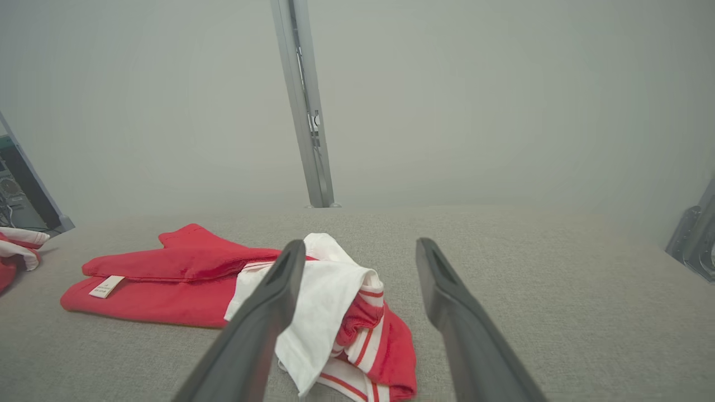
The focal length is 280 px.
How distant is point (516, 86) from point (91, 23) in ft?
3.382

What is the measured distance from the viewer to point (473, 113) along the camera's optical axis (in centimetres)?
64.7

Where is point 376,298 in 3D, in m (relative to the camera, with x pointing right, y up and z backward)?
(0.016, -0.073, -0.205)

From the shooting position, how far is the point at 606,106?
23.55 inches

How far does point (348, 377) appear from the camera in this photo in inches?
8.33

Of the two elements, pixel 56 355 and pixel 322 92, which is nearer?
pixel 56 355

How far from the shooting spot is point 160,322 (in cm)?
27.2

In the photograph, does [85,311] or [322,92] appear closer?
[85,311]

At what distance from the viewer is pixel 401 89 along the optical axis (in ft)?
2.116

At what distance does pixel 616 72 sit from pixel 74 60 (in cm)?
131.5

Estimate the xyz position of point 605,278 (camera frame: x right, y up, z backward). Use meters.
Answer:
(0.268, -0.083, -0.286)

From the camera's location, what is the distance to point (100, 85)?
71.5 cm

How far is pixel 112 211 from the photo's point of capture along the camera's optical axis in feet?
3.026

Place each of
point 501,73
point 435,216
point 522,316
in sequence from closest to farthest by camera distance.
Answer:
point 522,316 < point 435,216 < point 501,73

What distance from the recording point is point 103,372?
234 millimetres

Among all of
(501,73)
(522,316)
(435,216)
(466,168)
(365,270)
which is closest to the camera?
(365,270)

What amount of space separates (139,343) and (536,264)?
1.381 feet

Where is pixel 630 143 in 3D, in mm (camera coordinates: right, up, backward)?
(654, 137, -627)

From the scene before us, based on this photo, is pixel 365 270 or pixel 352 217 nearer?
pixel 365 270

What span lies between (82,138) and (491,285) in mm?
1126

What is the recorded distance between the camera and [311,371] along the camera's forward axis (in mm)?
189

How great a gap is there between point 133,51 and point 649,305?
3.437 feet

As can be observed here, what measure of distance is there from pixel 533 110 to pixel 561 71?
0.301 ft
